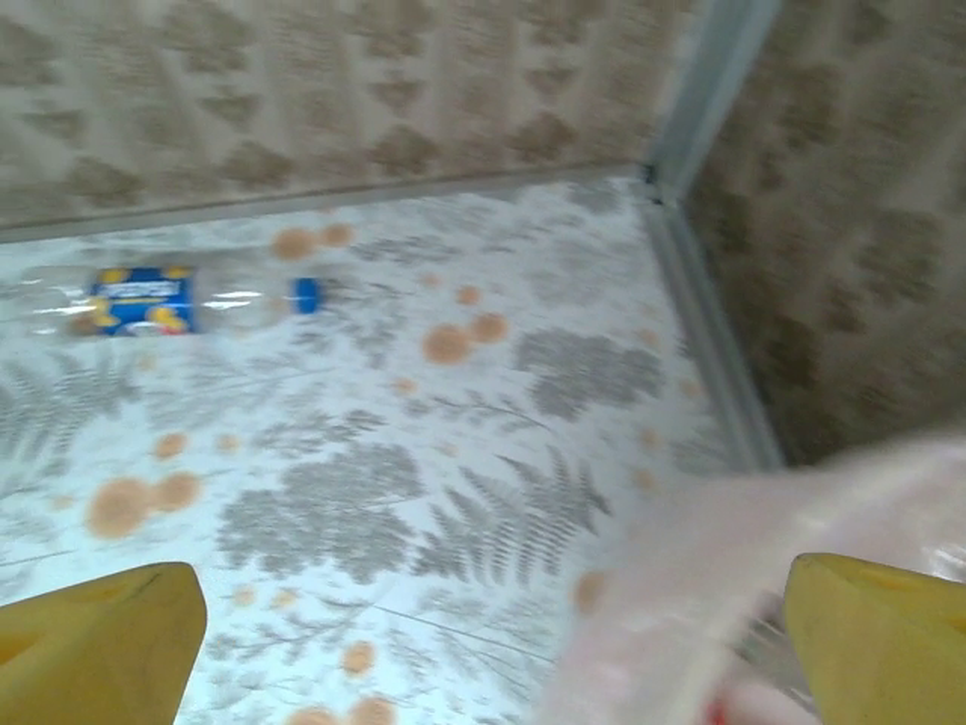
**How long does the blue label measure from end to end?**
Approx. 3.0 inches

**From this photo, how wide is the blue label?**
Approx. 2.1 inches

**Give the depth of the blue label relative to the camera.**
Approx. 17.9 inches

